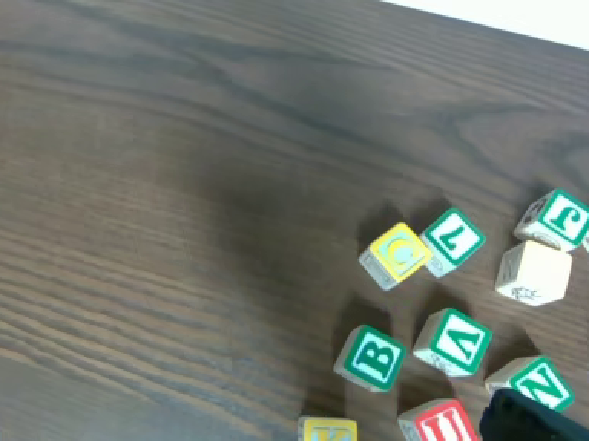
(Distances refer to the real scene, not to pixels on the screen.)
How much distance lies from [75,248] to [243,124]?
0.496 ft

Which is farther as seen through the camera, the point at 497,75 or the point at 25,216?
the point at 497,75

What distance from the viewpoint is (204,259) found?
336mm

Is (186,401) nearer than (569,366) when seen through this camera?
Yes

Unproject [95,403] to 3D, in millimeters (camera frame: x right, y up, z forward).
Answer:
(-125, -115, 295)

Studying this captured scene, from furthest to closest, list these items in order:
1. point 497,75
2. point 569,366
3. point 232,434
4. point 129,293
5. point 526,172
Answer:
point 497,75, point 526,172, point 569,366, point 129,293, point 232,434

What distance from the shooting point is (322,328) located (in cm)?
33.0

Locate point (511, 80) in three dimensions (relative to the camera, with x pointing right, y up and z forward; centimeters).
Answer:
(16.8, 10.9, 41.6)

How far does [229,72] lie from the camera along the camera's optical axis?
0.389 metres

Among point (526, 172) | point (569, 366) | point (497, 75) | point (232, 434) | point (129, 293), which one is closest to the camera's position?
point (232, 434)

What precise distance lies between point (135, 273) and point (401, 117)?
9.00 inches

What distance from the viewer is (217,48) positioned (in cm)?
39.6

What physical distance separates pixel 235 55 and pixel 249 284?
18.4 centimetres

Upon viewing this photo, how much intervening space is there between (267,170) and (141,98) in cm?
11.2

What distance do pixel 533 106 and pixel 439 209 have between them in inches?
4.72

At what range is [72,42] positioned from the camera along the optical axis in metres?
0.383

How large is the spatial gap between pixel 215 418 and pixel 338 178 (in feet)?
0.611

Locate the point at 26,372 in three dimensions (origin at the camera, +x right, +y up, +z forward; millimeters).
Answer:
(-171, -97, 296)

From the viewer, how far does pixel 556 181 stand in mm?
389

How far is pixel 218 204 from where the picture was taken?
35.1 centimetres

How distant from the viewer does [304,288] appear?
33.8 cm

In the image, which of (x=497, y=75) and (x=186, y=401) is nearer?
(x=186, y=401)

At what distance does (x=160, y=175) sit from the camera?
0.353 meters
